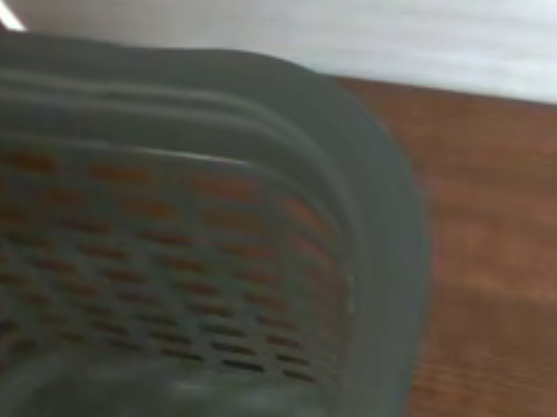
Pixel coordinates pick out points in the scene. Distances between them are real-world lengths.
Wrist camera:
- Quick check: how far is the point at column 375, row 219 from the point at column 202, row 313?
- 19.4 cm.
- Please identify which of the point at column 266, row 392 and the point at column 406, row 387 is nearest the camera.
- The point at column 406, row 387.
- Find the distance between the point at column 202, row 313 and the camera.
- 37.6 cm.
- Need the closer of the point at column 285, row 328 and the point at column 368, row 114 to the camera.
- The point at column 368, row 114.
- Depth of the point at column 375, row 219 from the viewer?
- 19.7 cm.
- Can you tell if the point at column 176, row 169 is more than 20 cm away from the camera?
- Yes.
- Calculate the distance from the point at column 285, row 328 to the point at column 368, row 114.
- 17.0 cm.
